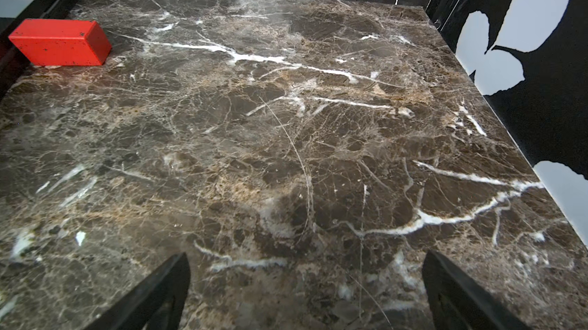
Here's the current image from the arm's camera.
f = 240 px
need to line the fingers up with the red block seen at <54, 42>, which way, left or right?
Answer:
It's left for the red block seen at <54, 42>.
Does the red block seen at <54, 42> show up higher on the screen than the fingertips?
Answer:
Yes.
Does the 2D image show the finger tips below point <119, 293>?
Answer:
No.
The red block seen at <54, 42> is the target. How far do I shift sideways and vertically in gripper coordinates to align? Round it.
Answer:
Shift 22 centimetres left and 6 centimetres up.
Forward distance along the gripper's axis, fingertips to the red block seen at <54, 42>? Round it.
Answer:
15 centimetres ahead.
